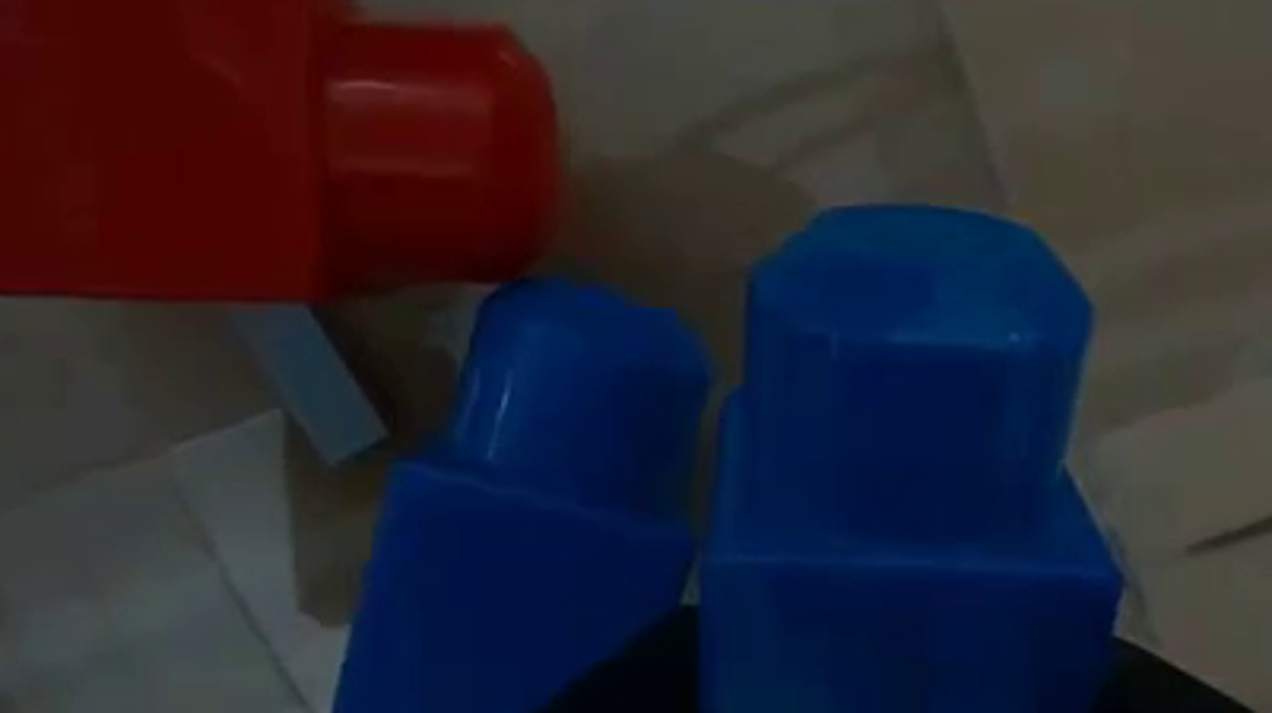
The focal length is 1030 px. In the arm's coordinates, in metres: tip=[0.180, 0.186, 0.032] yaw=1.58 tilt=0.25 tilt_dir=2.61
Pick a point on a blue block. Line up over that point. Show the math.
Blue block: at (892, 654)
Where the gripper would land: (879, 660)
Offset right in the picture ≈ -0.005 m
Offset up in the picture ≈ 0.010 m
Picture right, in the arm's axes = (cos(yaw), sin(yaw)) = (cos(1.58), sin(1.58)) = (-0.009, 1.000)
Picture up, in the arm's axes = (-sin(yaw), cos(yaw)) = (-1.000, -0.009)
Move = offset right · picture right + offset up · picture up = -0.005 · (-0.009, 1.000) + 0.010 · (-1.000, -0.009) = (-0.010, -0.005) m
Goal = tip + move = (0.180, 0.186) + (-0.010, -0.005) = (0.170, 0.181) m
Distance to move = √((-0.010)² + (-0.005)²) = 0.011 m
Already lined up (within 0.02 m)? 0.011 < 0.02, so yes
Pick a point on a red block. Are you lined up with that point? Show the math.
Red block: at (176, 112)
Where the gripper would land: (879, 660)
Offset right in the picture ≈ -0.066 m
Offset up in the picture ≈ 0.055 m
Picture right, in the arm's axes = (cos(yaw), sin(yaw)) = (cos(1.58), sin(1.58)) = (-0.009, 1.000)
Picture up, in the arm's axes = (-sin(yaw), cos(yaw)) = (-1.000, -0.009)
Move = offset right · picture right + offset up · picture up = -0.066 · (-0.009, 1.000) + 0.055 · (-1.000, -0.009) = (-0.054, -0.066) m
Goal = tip + move = (0.180, 0.186) + (-0.054, -0.066) = (0.126, 0.120) m
Distance to move = √((-0.054)² + (-0.066)²) = 0.085 m
Lined up (within 0.02 m)? 0.085 ≥ 0.02, so no
